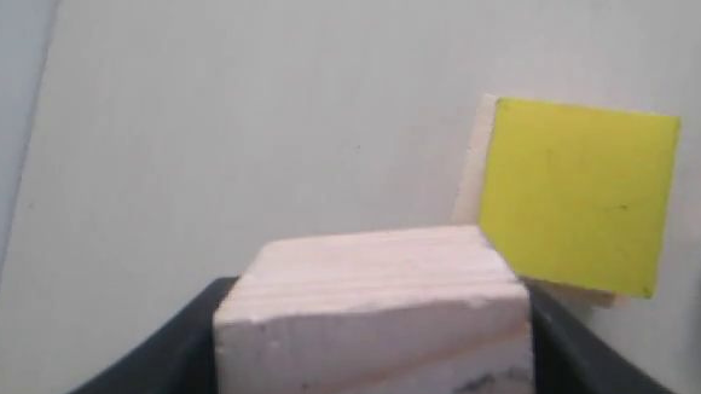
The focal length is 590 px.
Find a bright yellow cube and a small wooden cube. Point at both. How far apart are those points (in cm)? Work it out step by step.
Bright yellow cube: pixel (579, 175), depth: about 20.5 cm
Small wooden cube: pixel (375, 351), depth: about 8.8 cm
Difference in the image plane: about 7.4 cm
Depth difference = 20.5 - 8.8 = 11.7 cm
Distance = sqrt(difference in the image plane^2 + depth difference^2) = sqrt(7.4^2 + 11.7^2) = 13.8 cm
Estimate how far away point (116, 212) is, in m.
0.41
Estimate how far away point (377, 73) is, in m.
0.37
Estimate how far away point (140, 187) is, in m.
0.41
